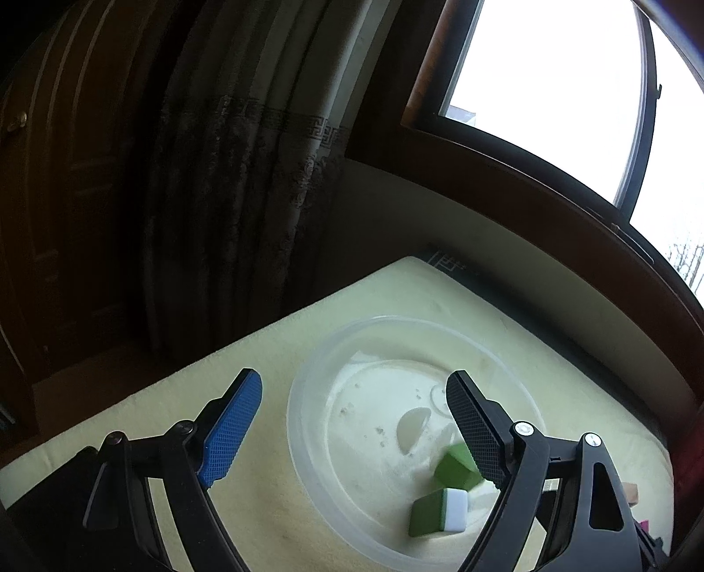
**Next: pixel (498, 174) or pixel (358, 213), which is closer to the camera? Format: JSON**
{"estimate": "pixel (498, 174)"}

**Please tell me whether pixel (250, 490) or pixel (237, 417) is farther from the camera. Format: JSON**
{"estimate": "pixel (250, 490)"}

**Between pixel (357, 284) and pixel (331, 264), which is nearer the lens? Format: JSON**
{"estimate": "pixel (357, 284)"}

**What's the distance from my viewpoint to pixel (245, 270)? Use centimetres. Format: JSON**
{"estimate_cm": 66.8}

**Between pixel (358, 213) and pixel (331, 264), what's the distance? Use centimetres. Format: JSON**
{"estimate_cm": 16.1}

